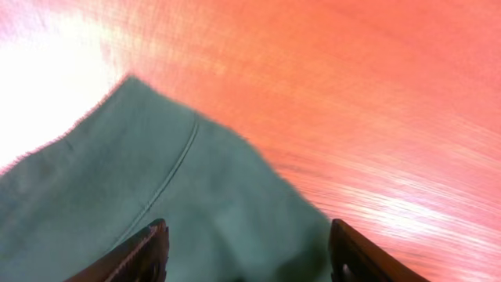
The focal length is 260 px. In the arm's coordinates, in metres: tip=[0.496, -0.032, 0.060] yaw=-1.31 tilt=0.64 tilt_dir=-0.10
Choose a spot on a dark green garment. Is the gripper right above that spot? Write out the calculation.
Dark green garment: at (149, 164)
Spot straight below the gripper: (221, 208)
Offset right in the image ≈ -0.044 m
Offset up in the image ≈ 0.026 m
Image right, in the arm's axes = (cos(yaw), sin(yaw)) = (cos(-1.31), sin(-1.31)) = (0.258, -0.966)
Image up, in the arm's axes = (-sin(yaw), cos(yaw)) = (0.966, 0.258)
Move = offset right * image right + offset up * image up = -0.044 * (0.258, -0.966) + 0.026 * (0.966, 0.258) = (0.014, 0.049) m
Goal = tip + move = (0.496, -0.032) + (0.014, 0.049) = (0.510, 0.017) m
Distance to move = sqrt(0.014^2 + 0.049^2) = 0.051 m
Lined up (within 0.02 m)? 0.051 >= 0.02, so no
